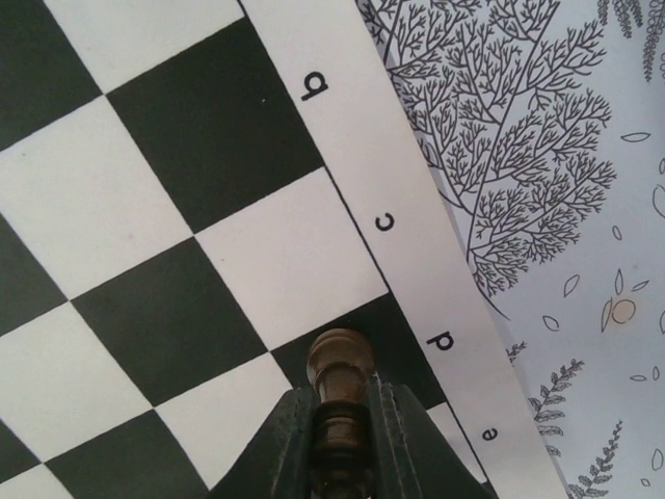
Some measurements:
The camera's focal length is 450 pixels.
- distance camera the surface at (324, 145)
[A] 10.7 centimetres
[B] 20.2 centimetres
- A
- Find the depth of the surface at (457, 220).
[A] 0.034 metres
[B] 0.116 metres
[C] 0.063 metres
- B
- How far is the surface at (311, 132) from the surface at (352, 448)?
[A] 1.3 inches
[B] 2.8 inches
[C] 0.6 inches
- B
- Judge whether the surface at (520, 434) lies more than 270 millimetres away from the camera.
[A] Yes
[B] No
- B
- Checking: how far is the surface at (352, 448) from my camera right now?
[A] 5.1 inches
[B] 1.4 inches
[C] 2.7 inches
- C
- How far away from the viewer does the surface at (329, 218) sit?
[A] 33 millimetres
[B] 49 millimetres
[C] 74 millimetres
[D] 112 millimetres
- D
